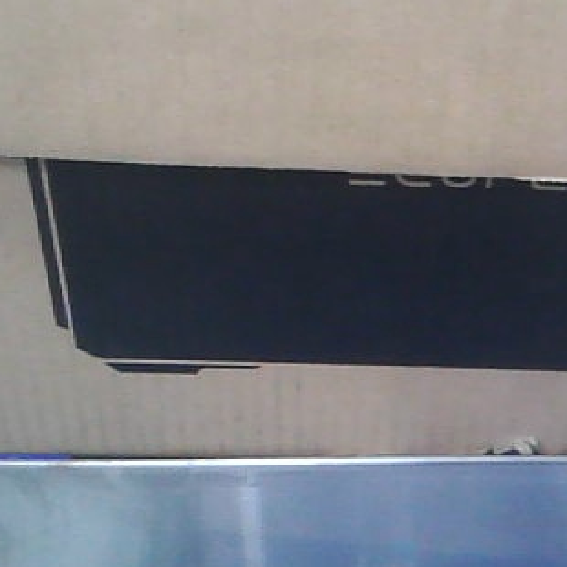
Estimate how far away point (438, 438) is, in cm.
29.1
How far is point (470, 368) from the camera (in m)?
0.276
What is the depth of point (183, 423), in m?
0.287
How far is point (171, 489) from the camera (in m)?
0.297
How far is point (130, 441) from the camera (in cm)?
29.1
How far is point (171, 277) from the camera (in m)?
0.257
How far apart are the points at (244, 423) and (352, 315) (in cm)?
5.6
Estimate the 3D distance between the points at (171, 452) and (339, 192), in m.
0.114
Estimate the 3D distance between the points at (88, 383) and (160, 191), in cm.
7.6
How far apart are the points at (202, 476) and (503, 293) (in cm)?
11.8
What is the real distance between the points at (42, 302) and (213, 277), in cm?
5.1
